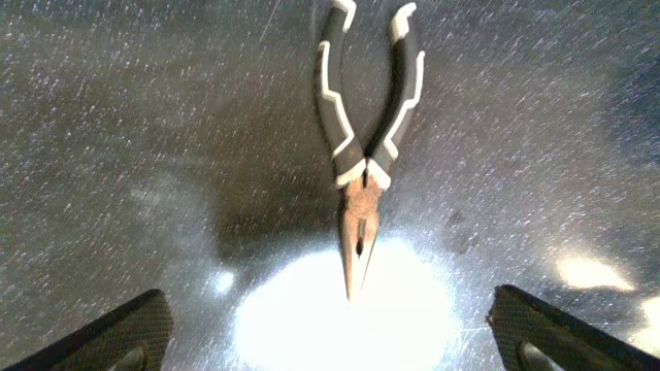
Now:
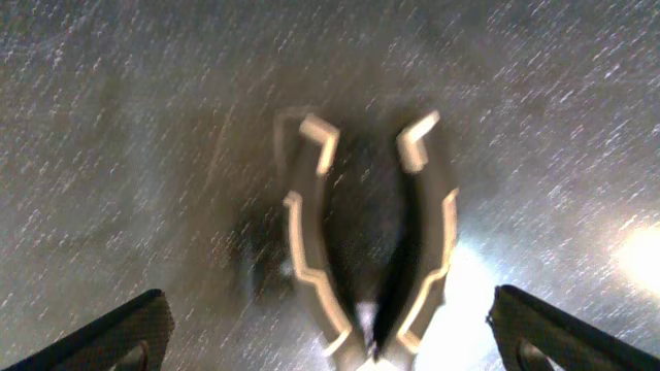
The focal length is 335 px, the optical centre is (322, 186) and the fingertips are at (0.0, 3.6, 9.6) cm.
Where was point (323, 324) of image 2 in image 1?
[337, 130]
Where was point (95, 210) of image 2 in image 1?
[177, 45]
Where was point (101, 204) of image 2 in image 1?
[182, 40]
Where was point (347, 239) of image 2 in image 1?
[351, 89]
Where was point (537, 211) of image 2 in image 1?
[471, 85]
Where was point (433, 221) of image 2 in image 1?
[410, 68]
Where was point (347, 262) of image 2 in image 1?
[351, 103]
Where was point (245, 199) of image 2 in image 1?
[287, 51]
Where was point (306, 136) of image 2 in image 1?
[337, 3]
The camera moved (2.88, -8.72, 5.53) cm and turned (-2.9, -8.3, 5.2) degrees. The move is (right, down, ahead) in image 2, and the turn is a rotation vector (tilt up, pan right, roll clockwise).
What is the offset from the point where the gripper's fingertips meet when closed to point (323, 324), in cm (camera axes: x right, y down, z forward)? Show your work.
Same point in image 1: (337, 130)
Lens distortion: small
Without the rotation = (337, 130) rotated by (2.9, 8.3, -5.2) degrees = (381, 108)
Shift in y = 108 - 324 = -216 px
Pixels from centre = 108 - 186 = -78 px
Depth = (focal length * move down - pixels from centre * move ahead) / shift = (335 * (-8.72) - (-78) * 5.53) / (-216) = (-2921.2 - (-431.34)) / (-216) = -2489.86 / (-216) = 11.5 cm
Right of the camera = (x - centre x) * depth / focal length = (323 - 322) * 11.5 / 335 = 0.0 cm
Down from the camera = (y - centre y) * depth / focal length = (324 - 186) * 11.5 / 335 = 4.7 cm
Offset = (right, down, depth) - fingertips = (0.0, 4.7, 11.5) - (0.0, 3.6, 9.6) = (0.0, 1.1, 1.9) cm
Between the fingers? no
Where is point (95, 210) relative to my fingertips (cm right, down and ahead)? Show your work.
Same point in image 1: (177, 45)
Lens distortion: small
Without the rotation = (177, 45) rotated by (2.9, 8.3, -5.2) degrees = (217, 44)
Shift in y = 44 - 210 = -166 px
Pixels from centre = 44 - 186 = -142 px
Depth = (focal length * move down - pixels from centre * move ahead) / shift = (335 * (-8.72) - (-142) * 5.53) / (-166) = (-2921.2 - (-785.26)) / (-166) = -2135.94 / (-166) = 12.9 cm
Right of the camera = (x - centre x) * depth / focal length = (95 - 322) * 12.9 / 335 = -8.7 cm
Down from the camera = (y - centre y) * depth / focal length = (210 - 186) * 12.9 / 335 = 0.9 cm
Offset = (right, down, depth) - fingertips = (-8.7, 0.9, 12.9) - (0.0, 3.6, 9.6) = (-8.7, -2.7, 3.3) cm
Between the fingers? no
